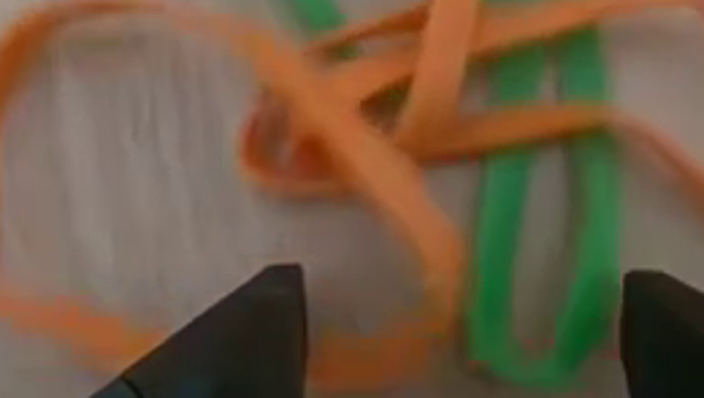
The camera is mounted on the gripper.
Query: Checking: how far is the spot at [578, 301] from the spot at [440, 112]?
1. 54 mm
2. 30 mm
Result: 2
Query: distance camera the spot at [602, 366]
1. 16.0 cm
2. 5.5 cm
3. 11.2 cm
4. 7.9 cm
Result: 3
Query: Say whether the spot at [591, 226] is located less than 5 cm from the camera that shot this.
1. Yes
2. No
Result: 2
